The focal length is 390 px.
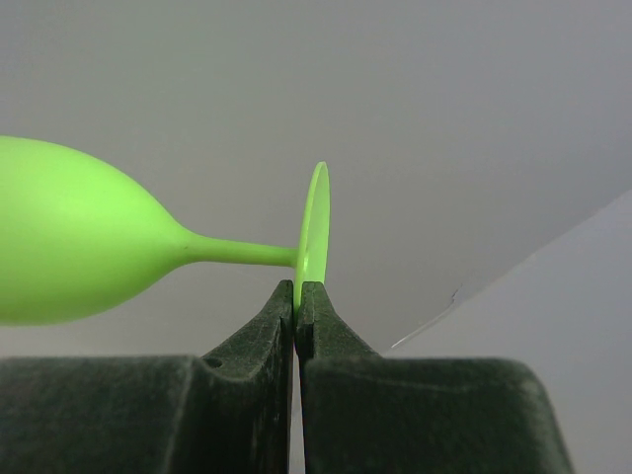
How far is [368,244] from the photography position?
412 mm

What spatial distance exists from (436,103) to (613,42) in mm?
144

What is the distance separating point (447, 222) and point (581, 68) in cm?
17.4

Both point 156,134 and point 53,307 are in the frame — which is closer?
point 53,307

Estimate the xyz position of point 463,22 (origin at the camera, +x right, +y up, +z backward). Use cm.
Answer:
(10.2, 15.1, -26.9)

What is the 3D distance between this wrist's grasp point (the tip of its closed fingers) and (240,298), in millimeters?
301

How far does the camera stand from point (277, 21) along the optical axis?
247 millimetres

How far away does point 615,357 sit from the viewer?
37.7cm

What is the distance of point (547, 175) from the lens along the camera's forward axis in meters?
0.39

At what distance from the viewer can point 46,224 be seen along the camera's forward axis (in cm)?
13.2

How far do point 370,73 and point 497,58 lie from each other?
3.90 inches

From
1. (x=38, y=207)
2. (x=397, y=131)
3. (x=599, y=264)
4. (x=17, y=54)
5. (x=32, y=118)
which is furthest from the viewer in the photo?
(x=599, y=264)

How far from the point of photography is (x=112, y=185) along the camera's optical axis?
150 mm

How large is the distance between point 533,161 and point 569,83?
0.08 meters

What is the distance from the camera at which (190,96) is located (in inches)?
10.63

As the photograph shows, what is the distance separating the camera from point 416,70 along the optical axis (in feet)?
0.94

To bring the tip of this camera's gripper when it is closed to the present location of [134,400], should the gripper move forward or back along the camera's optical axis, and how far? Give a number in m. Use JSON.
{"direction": "back", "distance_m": 0.117}

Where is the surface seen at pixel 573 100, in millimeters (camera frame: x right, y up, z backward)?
(219, 119, -330)

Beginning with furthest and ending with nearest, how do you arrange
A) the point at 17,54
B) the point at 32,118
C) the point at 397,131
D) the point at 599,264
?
the point at 599,264, the point at 397,131, the point at 32,118, the point at 17,54

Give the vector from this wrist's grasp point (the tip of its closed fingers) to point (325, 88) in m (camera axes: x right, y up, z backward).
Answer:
(0.012, 0.128, -0.134)

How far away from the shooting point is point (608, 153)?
1.250 feet

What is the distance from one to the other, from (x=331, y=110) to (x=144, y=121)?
0.448 feet

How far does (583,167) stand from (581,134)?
45 mm

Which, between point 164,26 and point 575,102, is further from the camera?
point 575,102

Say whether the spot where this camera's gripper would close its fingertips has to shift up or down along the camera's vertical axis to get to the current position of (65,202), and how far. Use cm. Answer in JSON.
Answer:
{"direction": "up", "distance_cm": 3.1}

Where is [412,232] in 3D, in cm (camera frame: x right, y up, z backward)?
(10.0, 0.7, -41.1)

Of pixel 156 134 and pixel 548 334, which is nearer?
pixel 156 134
